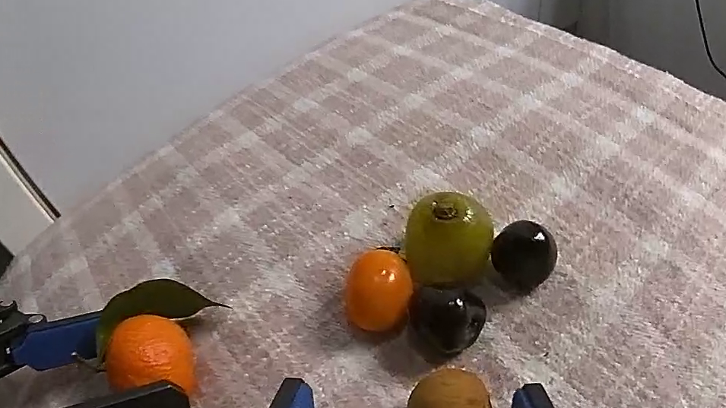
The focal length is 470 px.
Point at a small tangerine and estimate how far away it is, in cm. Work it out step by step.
Pixel: (378, 289)
Opposite edges: (368, 332), (388, 251)
Apparent size = √((388 - 368)² + (332 - 251)²) = 83 px
Actual size ≈ 2.9 cm
Depth = focal length × actual size / apparent size = 470 × 2.9 / 83 = 16.4 cm
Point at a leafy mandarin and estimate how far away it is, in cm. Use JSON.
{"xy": [150, 354], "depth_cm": 13.7}
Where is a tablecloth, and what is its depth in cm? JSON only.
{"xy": [671, 189], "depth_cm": 18.6}
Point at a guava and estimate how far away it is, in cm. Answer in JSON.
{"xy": [448, 238], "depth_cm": 15.9}
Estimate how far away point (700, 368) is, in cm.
13.9
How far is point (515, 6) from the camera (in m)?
0.45
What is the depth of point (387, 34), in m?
0.29
